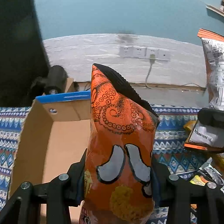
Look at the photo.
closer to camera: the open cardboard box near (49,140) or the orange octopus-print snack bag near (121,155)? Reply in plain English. The orange octopus-print snack bag is closest.
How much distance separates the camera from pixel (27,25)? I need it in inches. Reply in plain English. I'd say 19.7 inches.
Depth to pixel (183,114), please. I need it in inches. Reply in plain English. It's about 15.1 inches away.
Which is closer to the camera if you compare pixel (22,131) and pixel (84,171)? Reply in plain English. Pixel (84,171), by the look of it.
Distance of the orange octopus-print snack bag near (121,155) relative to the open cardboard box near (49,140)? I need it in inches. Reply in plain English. ~13.1 inches
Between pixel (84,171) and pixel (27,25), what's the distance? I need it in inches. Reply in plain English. Just about 31.2 inches.
